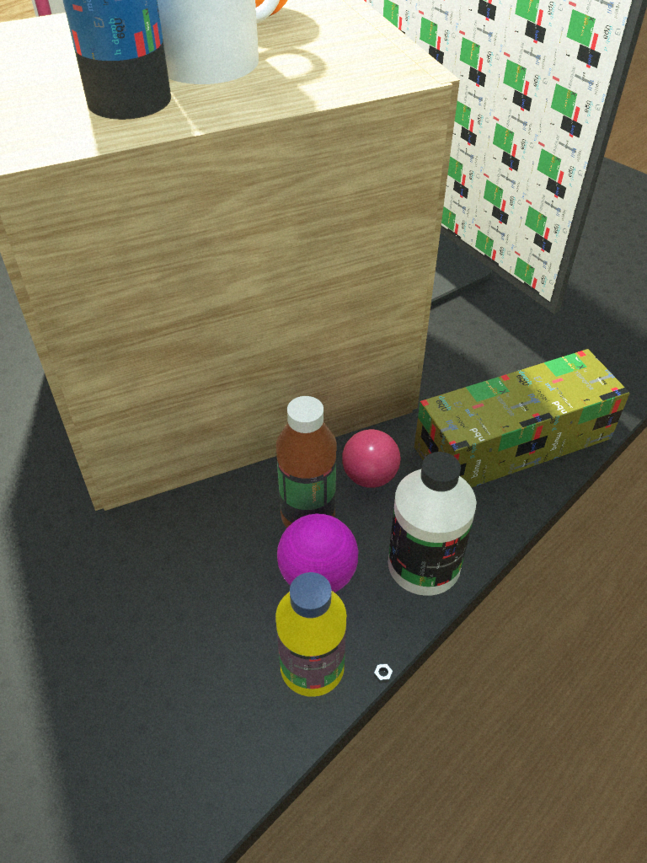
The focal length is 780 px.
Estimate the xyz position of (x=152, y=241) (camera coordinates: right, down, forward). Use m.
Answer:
(-0.125, -0.139, 0.571)

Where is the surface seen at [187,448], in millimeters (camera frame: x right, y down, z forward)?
(-129, 16, 742)

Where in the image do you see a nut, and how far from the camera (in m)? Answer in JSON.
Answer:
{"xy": [382, 668], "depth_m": 0.646}

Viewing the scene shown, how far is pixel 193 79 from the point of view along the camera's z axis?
57.8 cm

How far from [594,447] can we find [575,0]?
0.41 m

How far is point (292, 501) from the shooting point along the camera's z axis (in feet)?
2.31

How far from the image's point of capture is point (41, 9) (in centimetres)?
166.3

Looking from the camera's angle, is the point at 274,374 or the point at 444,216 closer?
the point at 274,374

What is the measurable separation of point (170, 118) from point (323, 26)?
0.627ft

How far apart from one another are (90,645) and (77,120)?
41.5 cm

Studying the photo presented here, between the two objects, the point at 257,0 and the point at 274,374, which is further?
the point at 274,374

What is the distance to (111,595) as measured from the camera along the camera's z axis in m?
0.69

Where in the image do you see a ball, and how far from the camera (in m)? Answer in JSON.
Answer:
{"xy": [318, 549], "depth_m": 0.648}

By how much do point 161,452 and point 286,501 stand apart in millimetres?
128

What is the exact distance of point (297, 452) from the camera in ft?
2.16

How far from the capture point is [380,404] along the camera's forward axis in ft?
2.67

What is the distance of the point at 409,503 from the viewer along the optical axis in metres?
0.63

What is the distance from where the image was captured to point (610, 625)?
5.032 ft

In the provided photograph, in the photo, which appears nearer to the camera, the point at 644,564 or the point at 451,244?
the point at 451,244
